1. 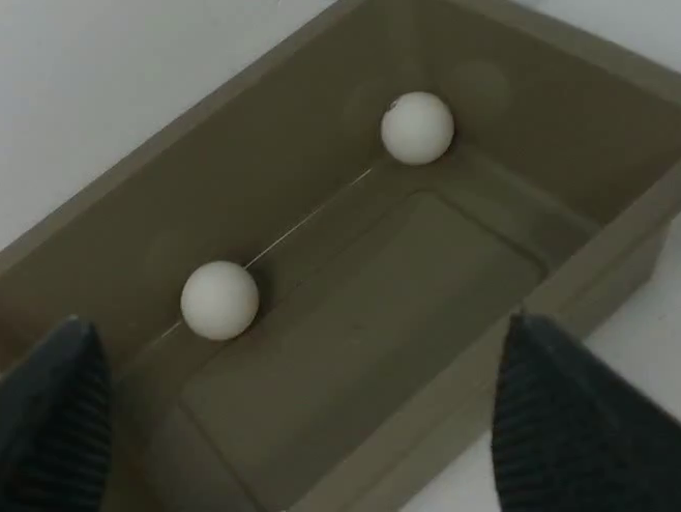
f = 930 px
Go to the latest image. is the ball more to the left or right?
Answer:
left
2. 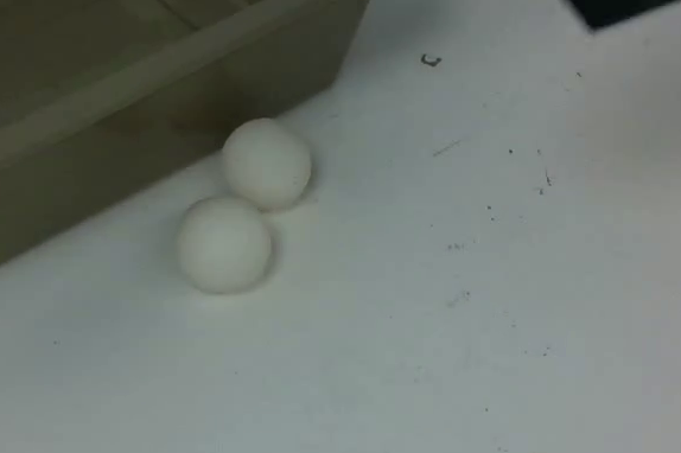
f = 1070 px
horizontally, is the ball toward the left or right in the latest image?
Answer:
left
